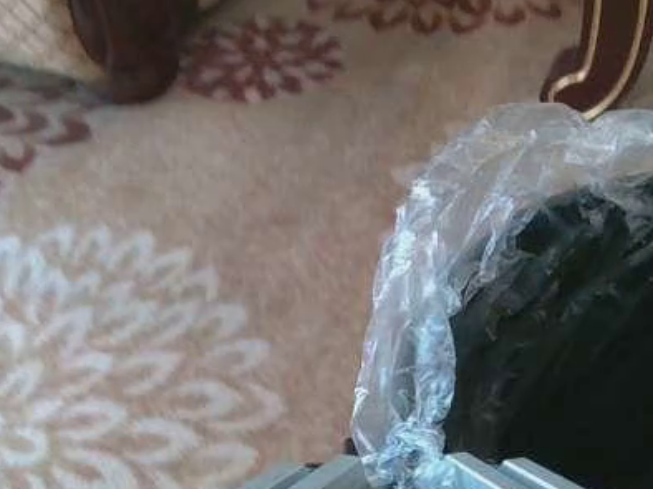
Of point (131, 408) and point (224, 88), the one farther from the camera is point (224, 88).
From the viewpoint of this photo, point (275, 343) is 54.6 cm away.
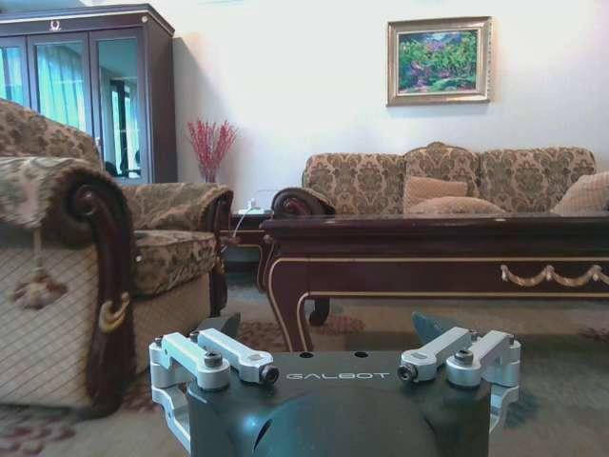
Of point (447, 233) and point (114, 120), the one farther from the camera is point (114, 120).
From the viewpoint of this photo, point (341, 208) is 276.3 cm away.
